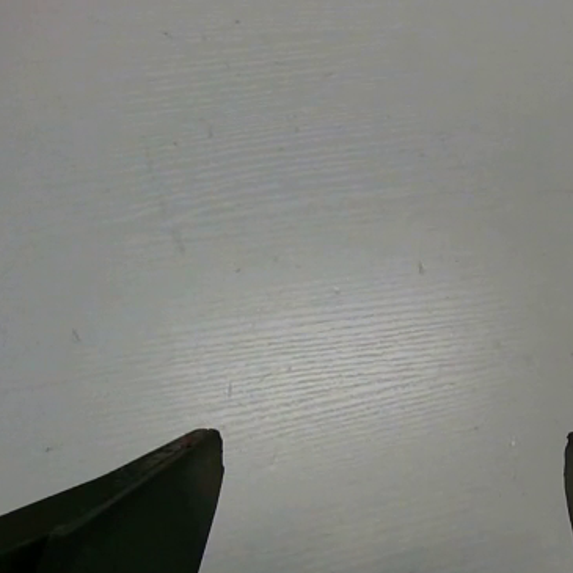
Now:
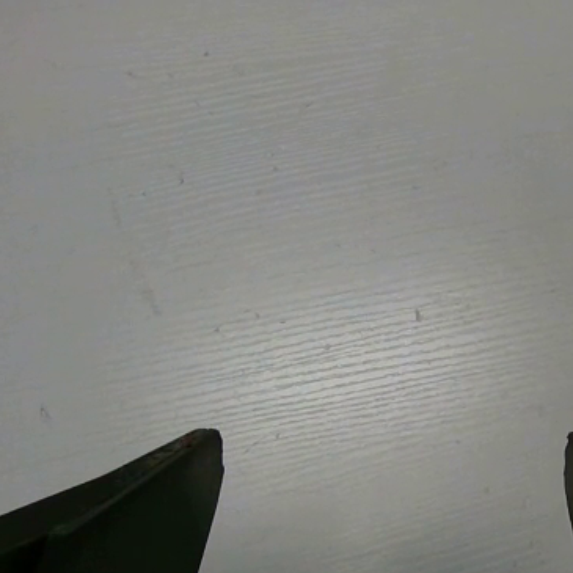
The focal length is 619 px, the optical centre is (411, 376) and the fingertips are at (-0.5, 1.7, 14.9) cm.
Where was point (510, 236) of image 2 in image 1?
[507, 206]
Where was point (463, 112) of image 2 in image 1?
[467, 90]
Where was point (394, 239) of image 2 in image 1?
[402, 202]
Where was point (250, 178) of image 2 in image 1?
[273, 136]
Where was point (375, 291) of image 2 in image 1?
[384, 250]
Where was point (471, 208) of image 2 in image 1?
[472, 178]
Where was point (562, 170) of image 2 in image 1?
[555, 148]
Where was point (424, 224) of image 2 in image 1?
[429, 191]
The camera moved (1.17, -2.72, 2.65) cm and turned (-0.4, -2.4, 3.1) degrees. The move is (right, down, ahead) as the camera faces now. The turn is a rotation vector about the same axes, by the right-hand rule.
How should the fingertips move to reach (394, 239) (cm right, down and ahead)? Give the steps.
Match in image 1: (402, 202)
Lens distortion: small
Without the rotation = (402, 202) rotated by (0.4, 2.4, -3.1) degrees = (418, 197)
Disparity in y = 197 - 239 = -42 px
Pixels from centre = 197 - 376 = -179 px
Depth = (focal length * move down - pixels from centre * move ahead) / disparity = (619 * (-2.72) - (-179) * 2.65) / (-42) = (-1683.68 - (-474.35)) / (-42) = -1209.33 / (-42) = 28.8 cm
Right of the camera = (x - centre x) * depth / focal length = (394 - 411) * 28.8 / 619 = -0.8 cm
Down from the camera = (y - centre y) * depth / focal length = (239 - 376) * 28.8 / 619 = -6.4 cm
From the fingertips = (right, down, depth) - fingertips = (-0.8, -6.4, 28.8) - (-0.5, 1.7, 14.9) = (-0.3, -8.1, 13.9) cm
Between the fingers? no
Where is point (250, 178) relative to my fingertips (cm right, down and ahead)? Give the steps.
Match in image 1: (273, 136)
Lens distortion: small
Without the rotation = (273, 136) rotated by (0.4, 2.4, -3.1) degrees = (287, 140)
Disparity in y = 140 - 178 = -38 px
Pixels from centre = 140 - 376 = -236 px
Depth = (focal length * move down - pixels from centre * move ahead) / disparity = (619 * (-2.72) - (-236) * 2.65) / (-38) = (-1683.68 - (-625.4)) / (-38) = -1058.28 / (-38) = 27.8 cm
Right of the camera = (x - centre x) * depth / focal length = (250 - 411) * 27.8 / 619 = -7.2 cm
Down from the camera = (y - centre y) * depth / focal length = (178 - 376) * 27.8 / 619 = -8.9 cm
From the fingertips = (right, down, depth) - fingertips = (-7.2, -8.9, 27.8) - (-0.5, 1.7, 14.9) = (-6.7, -10.6, 12.9) cm
Between the fingers? no
